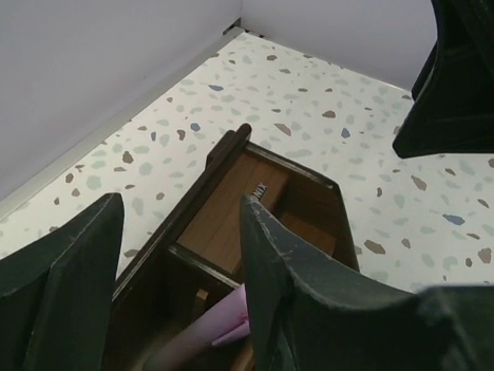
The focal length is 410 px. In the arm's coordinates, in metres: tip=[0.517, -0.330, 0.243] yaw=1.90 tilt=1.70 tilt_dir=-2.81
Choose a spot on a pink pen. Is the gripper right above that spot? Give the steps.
Pink pen: at (212, 333)
Going straight down, the gripper lands at: (184, 344)
Gap right in the image ≈ 0.015 m
Gap up in the image ≈ -0.001 m
Image right, in the arm's axes = (cos(yaw), sin(yaw)) = (cos(1.90), sin(1.90)) = (-0.323, 0.946)
Image up, in the arm's axes = (-sin(yaw), cos(yaw)) = (-0.946, -0.323)
Move = gap right * image right + gap up * image up = 0.015 * (-0.323, 0.946) + (-0.001) * (-0.946, -0.323) = (-0.004, 0.015) m
New position = tip + move = (0.517, -0.330) + (-0.004, 0.015) = (0.513, -0.315) m
Distance to move = sqrt((-0.004)^2 + 0.015^2) = 0.016 m
Lined up (within 0.02 m)? 0.016 < 0.02, so yes
